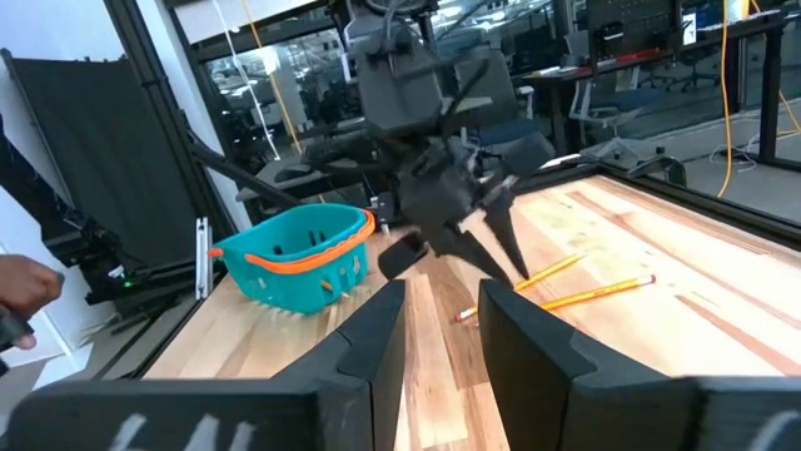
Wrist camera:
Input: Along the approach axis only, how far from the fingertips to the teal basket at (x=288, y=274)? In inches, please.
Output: About 13.1 inches along the axis.
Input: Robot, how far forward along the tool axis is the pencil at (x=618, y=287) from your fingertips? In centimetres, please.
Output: Approximately 27.0 centimetres.
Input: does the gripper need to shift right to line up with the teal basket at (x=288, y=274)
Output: no
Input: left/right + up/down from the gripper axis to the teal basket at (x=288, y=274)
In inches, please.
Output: Move 6.0 inches left and 6.6 inches down.
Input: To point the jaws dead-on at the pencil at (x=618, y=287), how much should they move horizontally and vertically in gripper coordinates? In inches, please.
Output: The gripper should go 8.1 inches right and 5.9 inches down.
